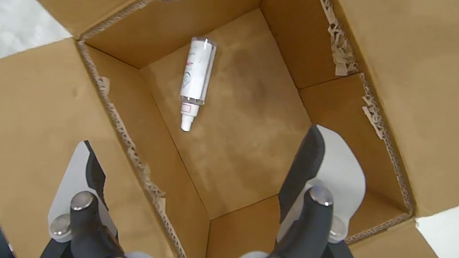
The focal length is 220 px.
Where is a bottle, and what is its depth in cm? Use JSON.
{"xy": [196, 80], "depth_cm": 32.2}
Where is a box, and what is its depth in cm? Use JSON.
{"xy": [372, 17], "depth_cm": 16.4}
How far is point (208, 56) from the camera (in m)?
0.32
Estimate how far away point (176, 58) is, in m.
0.36
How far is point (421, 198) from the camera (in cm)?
18.4
